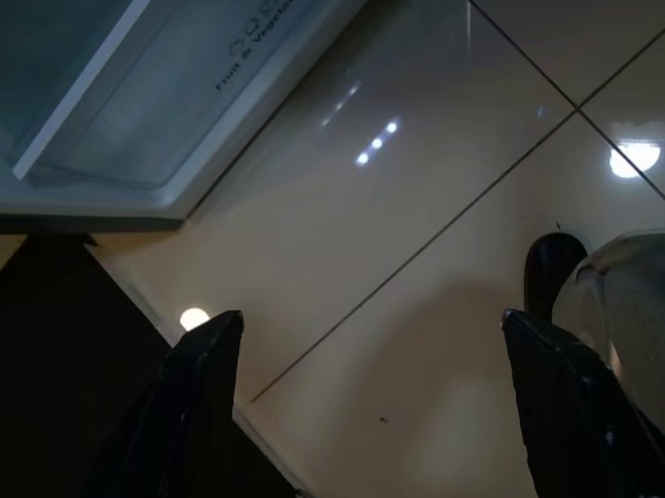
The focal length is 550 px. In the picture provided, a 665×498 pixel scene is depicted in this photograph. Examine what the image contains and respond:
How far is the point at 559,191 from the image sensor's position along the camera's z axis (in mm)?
575

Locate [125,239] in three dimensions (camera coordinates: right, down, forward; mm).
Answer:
(-253, -11, 682)

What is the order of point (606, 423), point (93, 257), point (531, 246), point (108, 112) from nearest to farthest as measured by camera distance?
1. point (606, 423)
2. point (108, 112)
3. point (531, 246)
4. point (93, 257)

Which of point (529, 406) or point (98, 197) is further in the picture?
point (98, 197)

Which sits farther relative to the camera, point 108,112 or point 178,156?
point 178,156

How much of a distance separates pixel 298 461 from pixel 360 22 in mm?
504

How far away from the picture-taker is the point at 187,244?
0.667 meters

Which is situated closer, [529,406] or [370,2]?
[529,406]

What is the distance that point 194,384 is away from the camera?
79 millimetres

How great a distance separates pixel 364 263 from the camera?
627 mm

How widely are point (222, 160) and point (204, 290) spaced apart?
163 mm

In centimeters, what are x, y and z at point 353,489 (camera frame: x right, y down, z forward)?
(2.5, 28.3, 63.3)

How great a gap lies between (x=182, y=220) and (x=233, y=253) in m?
0.069

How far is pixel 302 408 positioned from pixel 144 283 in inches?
9.72

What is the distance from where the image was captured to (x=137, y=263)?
0.681m

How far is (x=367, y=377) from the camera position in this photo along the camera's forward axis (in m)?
0.632

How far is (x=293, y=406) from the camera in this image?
2.135 ft

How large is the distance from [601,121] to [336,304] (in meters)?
0.340

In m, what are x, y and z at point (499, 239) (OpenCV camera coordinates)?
(0.180, -0.010, 0.593)

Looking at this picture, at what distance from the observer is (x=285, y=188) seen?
2.094ft

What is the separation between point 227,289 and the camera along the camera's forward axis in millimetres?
663

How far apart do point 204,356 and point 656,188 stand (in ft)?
1.926

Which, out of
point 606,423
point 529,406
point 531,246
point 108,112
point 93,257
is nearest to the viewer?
point 606,423
